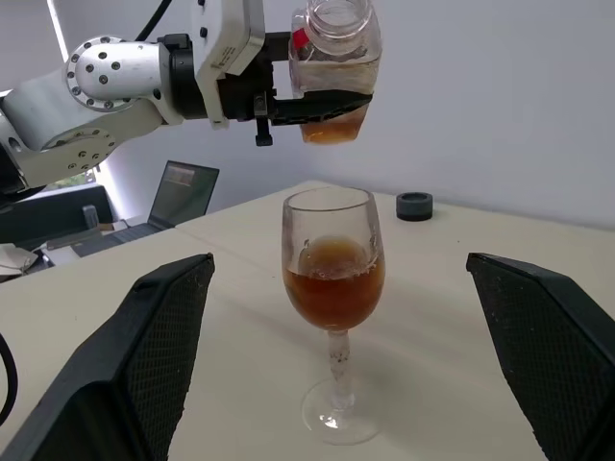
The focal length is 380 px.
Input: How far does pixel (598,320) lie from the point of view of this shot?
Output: Approximately 2.6 inches.
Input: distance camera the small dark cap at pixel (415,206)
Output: Approximately 25.0 inches.
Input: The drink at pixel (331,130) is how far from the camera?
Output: Approximately 11.2 inches.
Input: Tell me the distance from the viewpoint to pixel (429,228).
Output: Approximately 24.0 inches.
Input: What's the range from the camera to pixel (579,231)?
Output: Approximately 21.0 inches.
